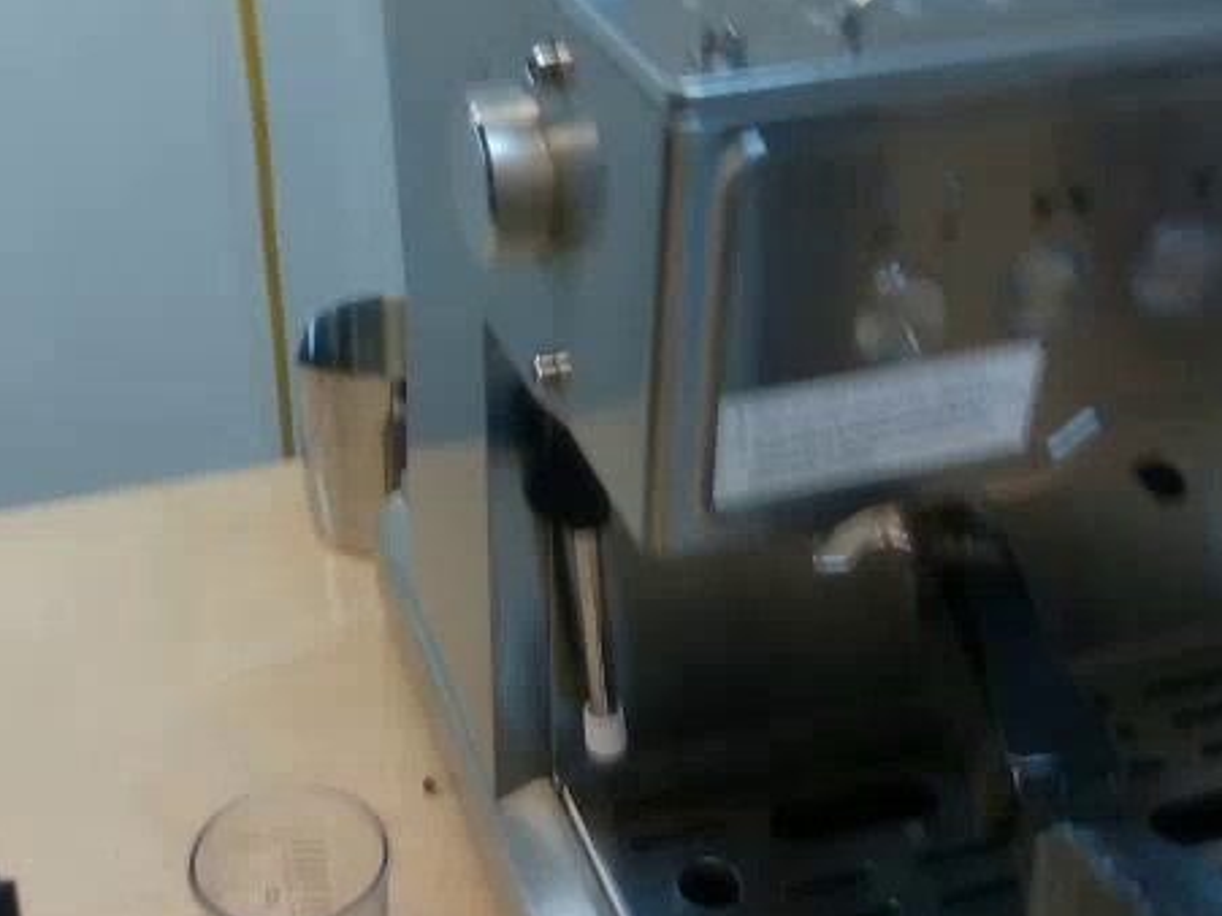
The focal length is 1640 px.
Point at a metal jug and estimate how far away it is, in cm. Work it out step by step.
Pixel: (345, 407)
Opposite edges: (350, 299), (350, 551)
Size in pixels = 551 − 299 = 252 px
Physical size ≈ 10.7 cm
Depth = focal length × physical size / size in pixels = 1640 × 10.7 / 252 = 69.6 cm
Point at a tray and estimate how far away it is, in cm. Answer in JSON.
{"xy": [873, 909], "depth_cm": 47.3}
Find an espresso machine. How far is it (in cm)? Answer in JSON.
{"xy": [819, 584], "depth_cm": 49.3}
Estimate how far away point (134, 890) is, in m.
0.557
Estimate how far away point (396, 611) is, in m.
0.626
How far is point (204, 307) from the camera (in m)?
0.826
